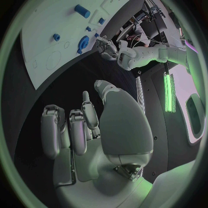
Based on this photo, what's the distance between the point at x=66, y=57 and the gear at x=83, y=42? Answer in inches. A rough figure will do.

About 4 in.

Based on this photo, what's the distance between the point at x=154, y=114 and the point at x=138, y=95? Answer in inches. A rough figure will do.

About 38 in.

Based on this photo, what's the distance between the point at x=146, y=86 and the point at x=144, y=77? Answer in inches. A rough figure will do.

About 21 in.

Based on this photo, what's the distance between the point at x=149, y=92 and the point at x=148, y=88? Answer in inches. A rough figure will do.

About 7 in.

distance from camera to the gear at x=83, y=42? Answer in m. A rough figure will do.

About 0.20 m.

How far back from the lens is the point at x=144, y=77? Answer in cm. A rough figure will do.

About 226 cm.

